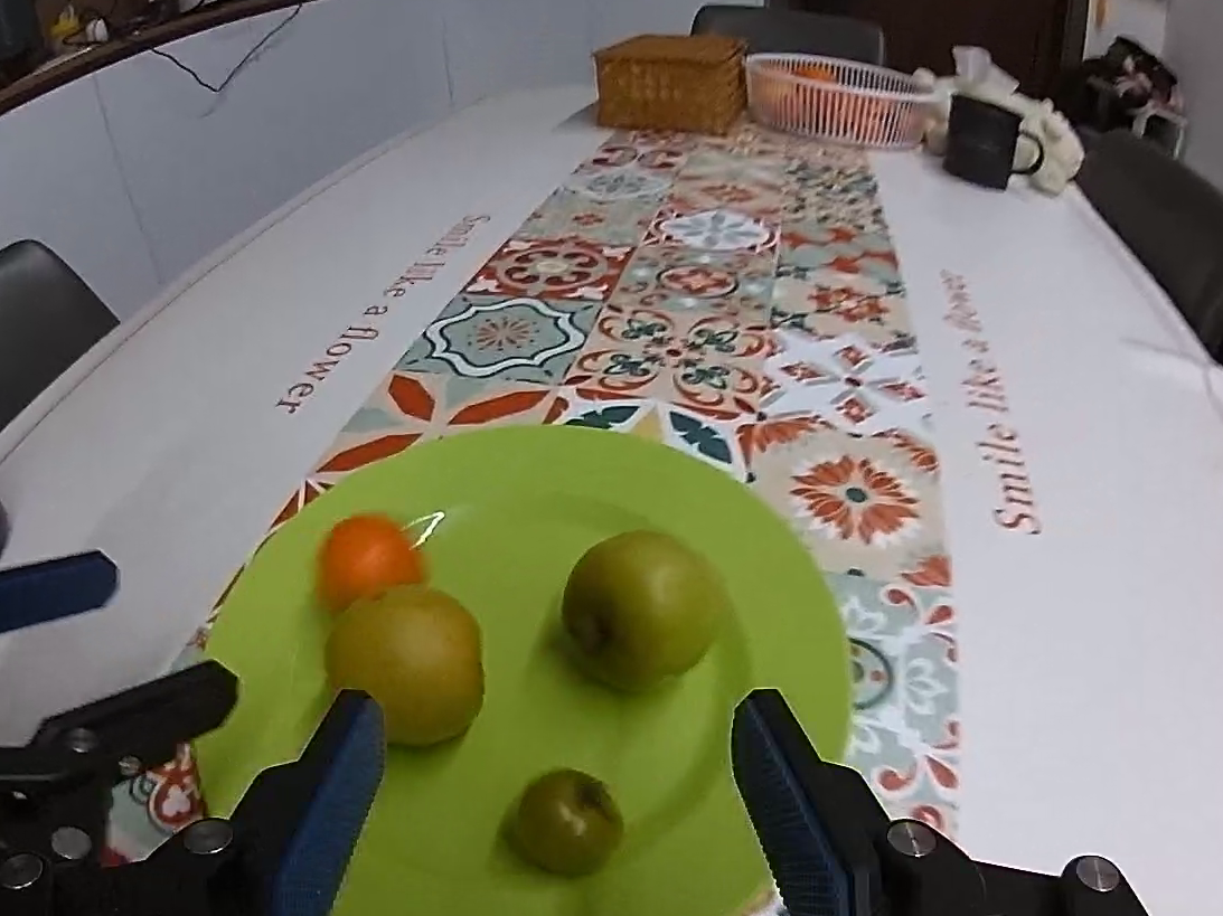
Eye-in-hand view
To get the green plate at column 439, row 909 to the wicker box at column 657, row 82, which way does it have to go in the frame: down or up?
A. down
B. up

B

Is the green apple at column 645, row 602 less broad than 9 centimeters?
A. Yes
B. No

A

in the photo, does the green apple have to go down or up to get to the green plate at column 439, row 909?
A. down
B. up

A

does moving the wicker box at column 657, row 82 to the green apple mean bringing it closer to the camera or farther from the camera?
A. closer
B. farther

A

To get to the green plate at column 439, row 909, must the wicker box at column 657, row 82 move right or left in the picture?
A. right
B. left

B

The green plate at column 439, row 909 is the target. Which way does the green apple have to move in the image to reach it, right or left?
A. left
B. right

A

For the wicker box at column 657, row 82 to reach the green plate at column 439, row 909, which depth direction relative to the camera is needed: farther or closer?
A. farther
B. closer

B

